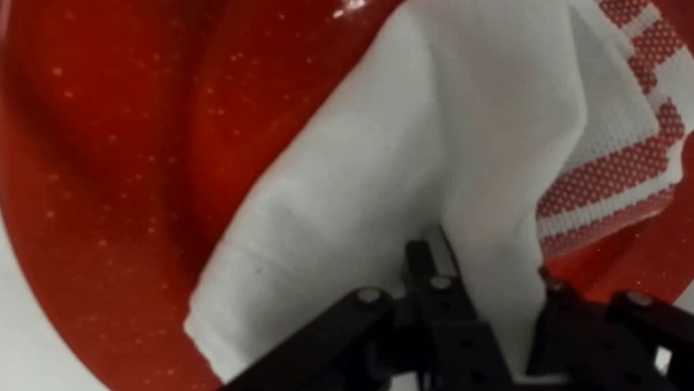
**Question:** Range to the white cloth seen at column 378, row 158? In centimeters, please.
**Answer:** 14.7 cm

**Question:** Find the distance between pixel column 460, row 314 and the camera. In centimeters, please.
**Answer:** 11.3 cm

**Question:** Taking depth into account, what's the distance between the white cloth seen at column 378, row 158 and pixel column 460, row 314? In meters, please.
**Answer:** 0.054 m

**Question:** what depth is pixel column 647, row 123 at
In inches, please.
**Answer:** 5.7 in

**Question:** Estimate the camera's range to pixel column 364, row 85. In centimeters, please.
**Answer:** 14.5 cm

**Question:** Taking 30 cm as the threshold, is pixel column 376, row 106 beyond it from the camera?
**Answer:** no

